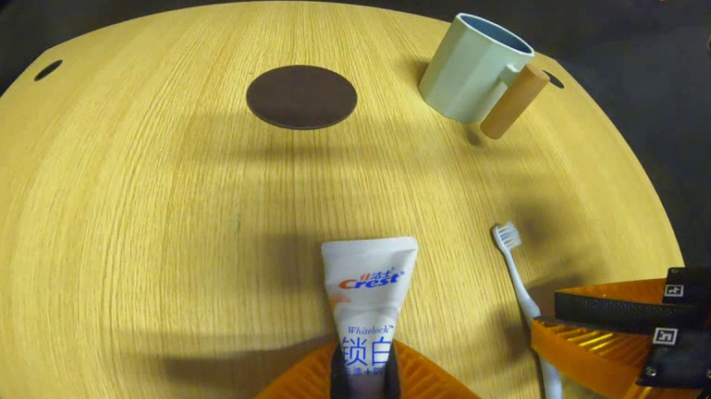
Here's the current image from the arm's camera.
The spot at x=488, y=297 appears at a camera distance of 18.3 cm.
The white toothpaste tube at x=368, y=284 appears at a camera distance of 13.1 cm.
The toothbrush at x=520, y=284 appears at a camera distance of 18.8 cm.
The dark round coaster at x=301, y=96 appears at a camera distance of 24.5 cm.
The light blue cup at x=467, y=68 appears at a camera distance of 23.4 cm.
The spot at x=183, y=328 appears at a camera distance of 13.2 cm.
